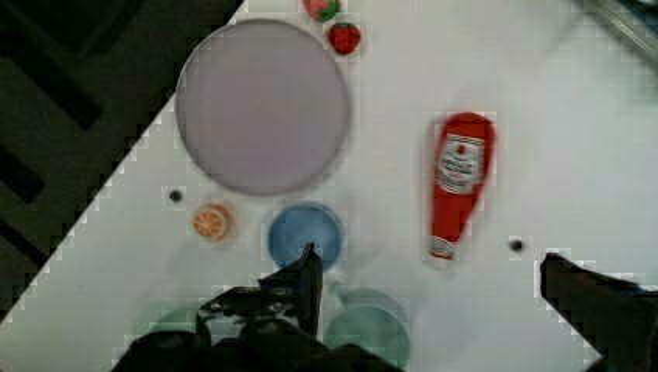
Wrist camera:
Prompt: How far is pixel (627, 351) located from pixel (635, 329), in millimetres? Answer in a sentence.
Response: Taking depth into account, pixel (627, 351) and pixel (635, 329) are 7 mm apart.

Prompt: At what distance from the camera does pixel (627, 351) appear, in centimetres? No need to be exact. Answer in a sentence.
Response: Looking through the camera, pixel (627, 351) is about 12 cm away.

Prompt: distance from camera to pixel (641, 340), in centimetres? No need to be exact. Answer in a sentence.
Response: Pixel (641, 340) has a depth from the camera of 12 cm.

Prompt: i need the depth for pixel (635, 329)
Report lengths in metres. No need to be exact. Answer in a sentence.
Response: From the viewpoint of this photo, pixel (635, 329) is 0.12 m away.

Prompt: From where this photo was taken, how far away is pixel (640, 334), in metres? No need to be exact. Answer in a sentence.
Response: The depth of pixel (640, 334) is 0.12 m.

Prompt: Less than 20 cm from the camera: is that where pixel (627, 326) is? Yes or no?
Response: Yes.

